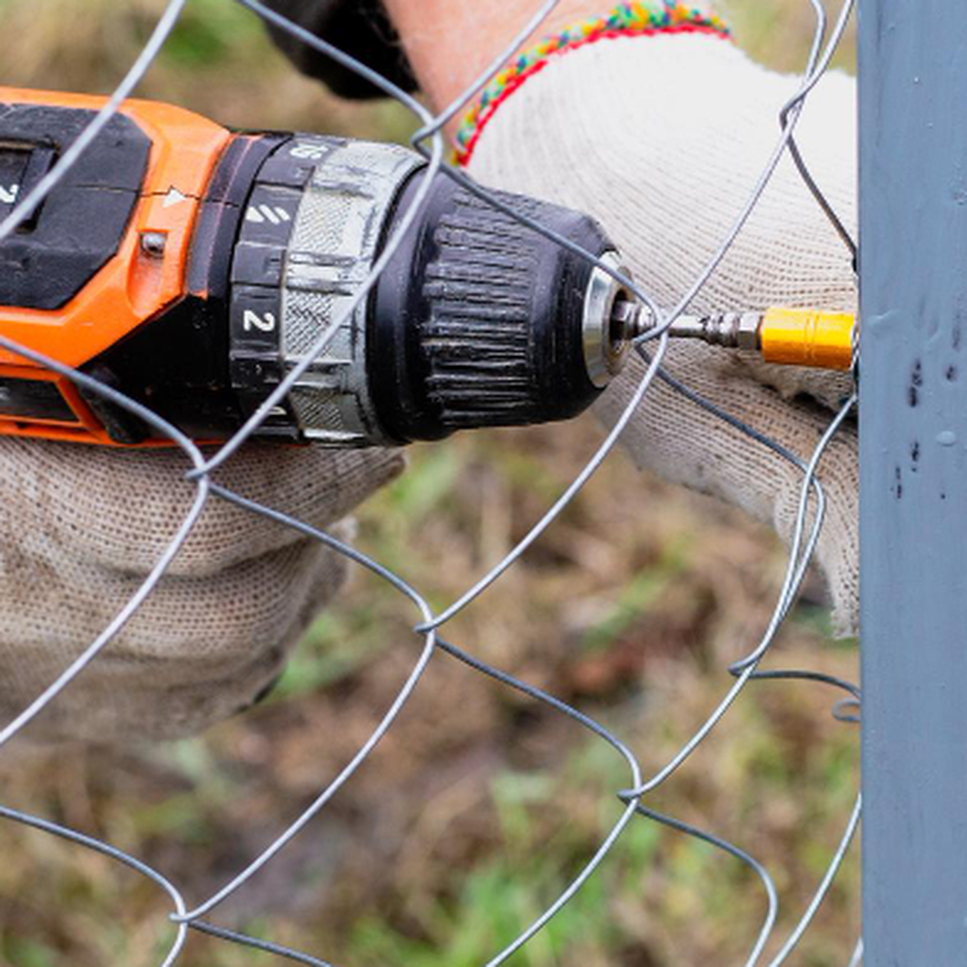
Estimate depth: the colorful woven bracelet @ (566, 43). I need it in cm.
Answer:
67.6 cm.
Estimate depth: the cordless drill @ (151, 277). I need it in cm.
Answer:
56.9 cm.
